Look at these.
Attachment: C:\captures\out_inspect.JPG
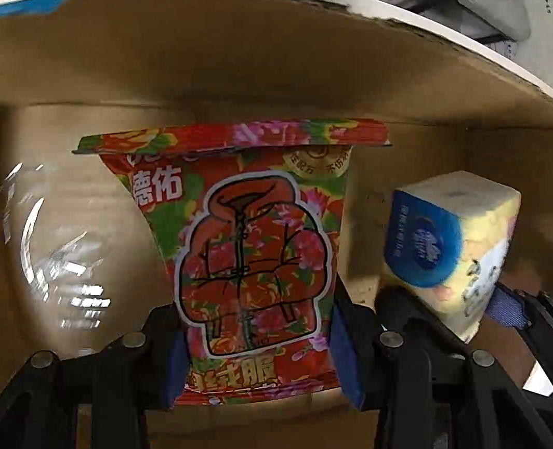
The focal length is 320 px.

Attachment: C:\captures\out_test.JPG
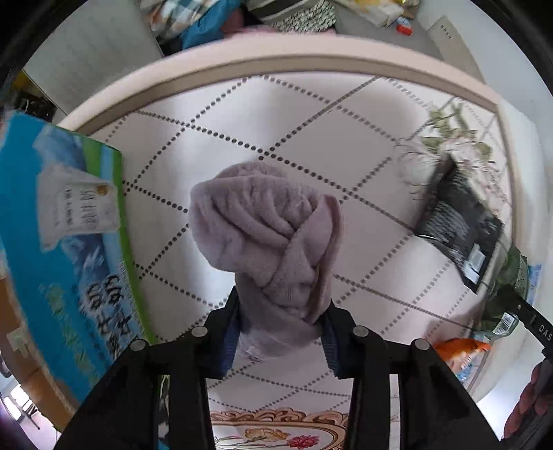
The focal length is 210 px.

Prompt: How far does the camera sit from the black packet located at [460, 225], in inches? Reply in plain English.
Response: 4.6 inches, roughly.

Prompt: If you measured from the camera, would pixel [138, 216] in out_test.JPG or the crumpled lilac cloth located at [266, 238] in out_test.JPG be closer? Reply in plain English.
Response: The crumpled lilac cloth located at [266, 238] in out_test.JPG.

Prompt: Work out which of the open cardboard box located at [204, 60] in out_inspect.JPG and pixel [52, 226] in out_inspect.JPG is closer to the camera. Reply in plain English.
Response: The open cardboard box located at [204, 60] in out_inspect.JPG is closer.

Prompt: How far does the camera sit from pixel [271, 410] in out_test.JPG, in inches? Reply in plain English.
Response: Maybe 5.9 inches.

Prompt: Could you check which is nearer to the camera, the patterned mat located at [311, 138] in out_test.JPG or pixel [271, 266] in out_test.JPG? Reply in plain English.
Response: Pixel [271, 266] in out_test.JPG sits closer.

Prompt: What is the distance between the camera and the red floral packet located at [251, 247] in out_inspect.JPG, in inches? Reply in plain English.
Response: I'd estimate 3.6 inches.

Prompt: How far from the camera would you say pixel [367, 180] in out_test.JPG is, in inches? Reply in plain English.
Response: 5.0 inches from the camera.

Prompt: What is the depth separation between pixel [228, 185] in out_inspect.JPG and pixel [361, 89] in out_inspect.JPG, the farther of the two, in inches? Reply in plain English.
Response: Depth difference is 1.5 inches.

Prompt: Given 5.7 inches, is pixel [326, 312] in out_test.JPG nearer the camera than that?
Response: yes

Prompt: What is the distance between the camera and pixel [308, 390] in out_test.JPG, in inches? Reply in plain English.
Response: About 5.8 inches from the camera.

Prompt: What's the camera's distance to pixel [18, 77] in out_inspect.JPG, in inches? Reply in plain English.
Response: The camera is 3.0 inches from pixel [18, 77] in out_inspect.JPG.

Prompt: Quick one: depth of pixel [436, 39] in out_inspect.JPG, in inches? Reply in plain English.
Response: Roughly 2.8 inches.

